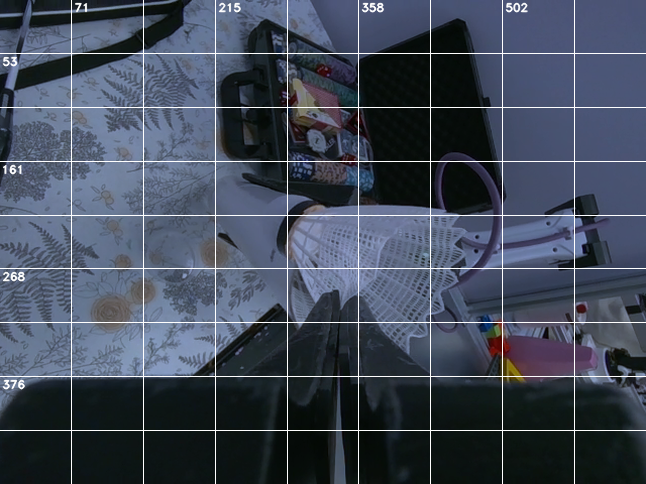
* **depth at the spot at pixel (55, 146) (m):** 0.488
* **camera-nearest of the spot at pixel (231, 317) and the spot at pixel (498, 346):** spot at pixel (231, 317)
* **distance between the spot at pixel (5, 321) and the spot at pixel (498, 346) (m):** 0.938
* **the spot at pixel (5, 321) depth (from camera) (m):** 0.421
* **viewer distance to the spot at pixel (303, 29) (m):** 0.831
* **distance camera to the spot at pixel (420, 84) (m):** 0.755
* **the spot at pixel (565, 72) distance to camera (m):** 0.689
